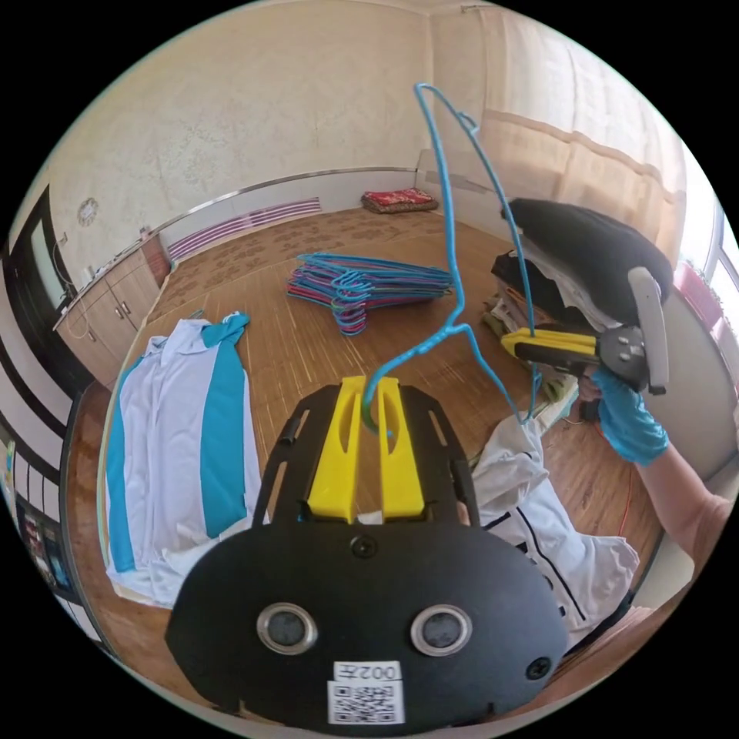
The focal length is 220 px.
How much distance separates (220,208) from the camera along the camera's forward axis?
3.477 feet

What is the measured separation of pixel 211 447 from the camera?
0.335 meters

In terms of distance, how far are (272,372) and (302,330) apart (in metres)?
0.142

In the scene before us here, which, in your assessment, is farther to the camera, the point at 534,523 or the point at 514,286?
the point at 514,286

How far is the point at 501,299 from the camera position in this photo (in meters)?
0.487

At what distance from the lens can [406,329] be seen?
527 mm

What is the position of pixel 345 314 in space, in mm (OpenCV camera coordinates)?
(-58, -128, 451)

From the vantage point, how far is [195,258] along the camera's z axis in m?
1.110

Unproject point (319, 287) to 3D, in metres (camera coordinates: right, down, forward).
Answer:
(-0.147, -0.244, 0.570)

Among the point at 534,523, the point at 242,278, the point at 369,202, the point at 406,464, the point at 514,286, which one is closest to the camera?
the point at 406,464

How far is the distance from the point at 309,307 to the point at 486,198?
150.6 centimetres

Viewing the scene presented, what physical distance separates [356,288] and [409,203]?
1532mm

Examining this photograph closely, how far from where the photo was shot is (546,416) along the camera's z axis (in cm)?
37.0

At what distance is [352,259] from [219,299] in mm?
557

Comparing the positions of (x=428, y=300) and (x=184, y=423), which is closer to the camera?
(x=184, y=423)

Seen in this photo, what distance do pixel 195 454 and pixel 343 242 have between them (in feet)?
3.446

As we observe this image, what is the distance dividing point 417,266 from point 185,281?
48.67 inches

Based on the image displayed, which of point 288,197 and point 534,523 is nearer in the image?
point 534,523

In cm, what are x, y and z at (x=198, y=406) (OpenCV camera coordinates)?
(-38.9, 7.0, 39.0)

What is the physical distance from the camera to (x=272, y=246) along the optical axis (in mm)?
1007

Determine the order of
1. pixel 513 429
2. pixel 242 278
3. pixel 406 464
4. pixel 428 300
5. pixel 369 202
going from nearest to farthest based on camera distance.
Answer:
1. pixel 406 464
2. pixel 513 429
3. pixel 428 300
4. pixel 242 278
5. pixel 369 202

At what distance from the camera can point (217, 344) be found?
19.61 inches

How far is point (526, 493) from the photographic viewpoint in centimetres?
25.6
